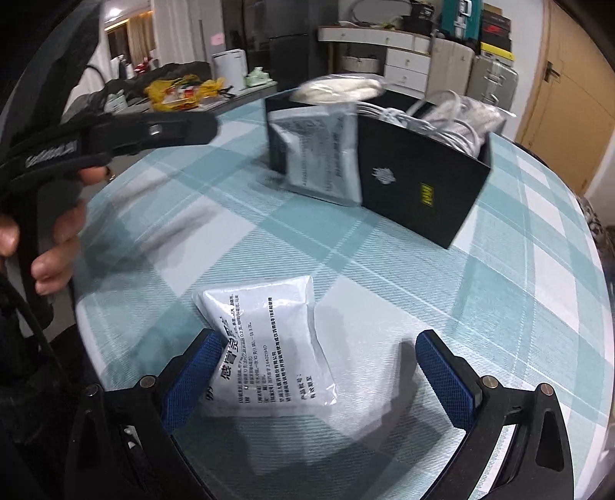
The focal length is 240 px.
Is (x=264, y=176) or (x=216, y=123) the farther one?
(x=264, y=176)

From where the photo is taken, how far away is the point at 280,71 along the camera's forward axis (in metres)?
1.764

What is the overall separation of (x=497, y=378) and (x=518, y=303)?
6.6 centimetres

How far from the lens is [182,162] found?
0.238 m

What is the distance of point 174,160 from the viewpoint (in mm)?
244

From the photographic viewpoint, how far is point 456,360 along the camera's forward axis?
0.253 ft

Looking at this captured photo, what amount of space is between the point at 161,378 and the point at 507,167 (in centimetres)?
45.8

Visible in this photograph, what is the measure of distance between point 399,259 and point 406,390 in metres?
0.085

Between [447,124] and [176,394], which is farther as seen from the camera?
[447,124]

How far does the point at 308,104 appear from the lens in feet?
0.506

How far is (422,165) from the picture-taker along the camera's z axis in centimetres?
12.7

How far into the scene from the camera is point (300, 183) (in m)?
0.180

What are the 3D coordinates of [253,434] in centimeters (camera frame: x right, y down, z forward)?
(-3.2, 8.2, 9.1)

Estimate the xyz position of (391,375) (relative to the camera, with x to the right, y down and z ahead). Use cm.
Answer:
(3.8, 5.7, 11.0)

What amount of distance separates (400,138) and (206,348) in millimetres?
154

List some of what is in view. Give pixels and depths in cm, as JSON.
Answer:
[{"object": "silver-white sachet", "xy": [319, 154], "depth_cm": 15.4}, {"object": "black box", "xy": [419, 181], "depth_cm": 13.6}]

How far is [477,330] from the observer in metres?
0.122

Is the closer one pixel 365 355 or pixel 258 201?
pixel 365 355
